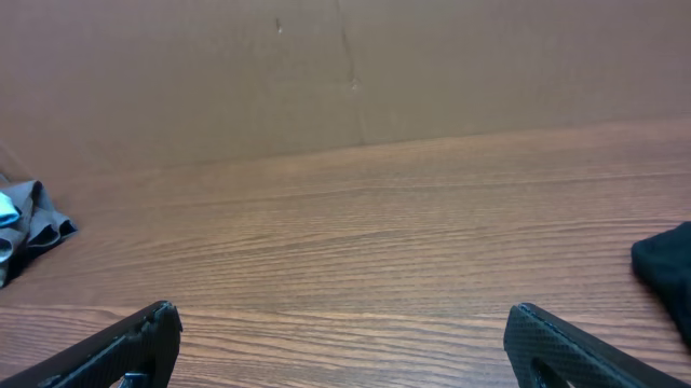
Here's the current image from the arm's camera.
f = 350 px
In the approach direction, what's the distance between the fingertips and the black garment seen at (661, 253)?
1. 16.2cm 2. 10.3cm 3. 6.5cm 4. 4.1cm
1
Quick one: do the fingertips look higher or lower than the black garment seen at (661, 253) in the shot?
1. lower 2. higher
1
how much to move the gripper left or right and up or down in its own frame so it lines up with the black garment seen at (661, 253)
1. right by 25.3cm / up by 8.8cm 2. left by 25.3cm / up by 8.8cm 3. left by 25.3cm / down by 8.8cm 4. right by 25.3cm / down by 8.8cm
4
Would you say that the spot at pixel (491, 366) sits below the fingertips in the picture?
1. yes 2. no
1
